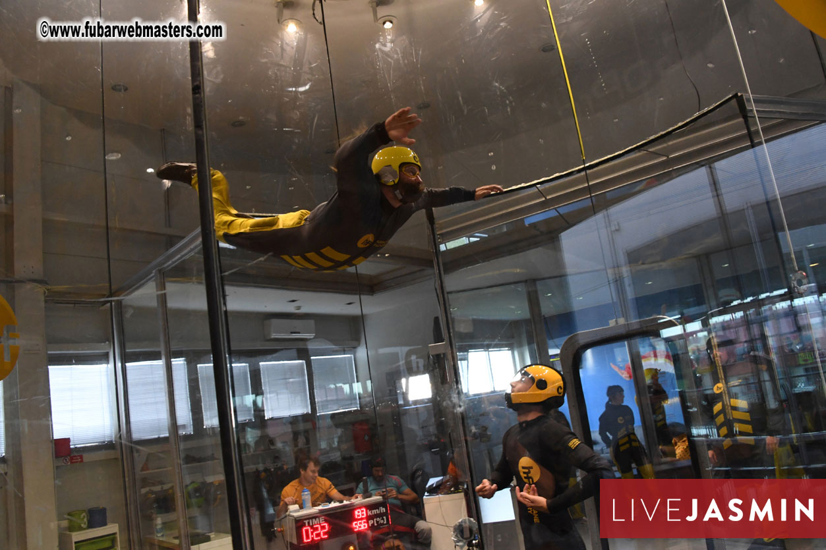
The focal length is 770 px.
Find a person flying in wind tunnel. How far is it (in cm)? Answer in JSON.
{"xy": [347, 209], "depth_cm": 376.6}
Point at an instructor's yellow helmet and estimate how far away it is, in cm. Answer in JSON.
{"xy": [538, 388], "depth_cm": 431.2}
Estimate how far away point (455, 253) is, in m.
4.463
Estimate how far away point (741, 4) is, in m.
4.591
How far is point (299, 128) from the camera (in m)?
4.074
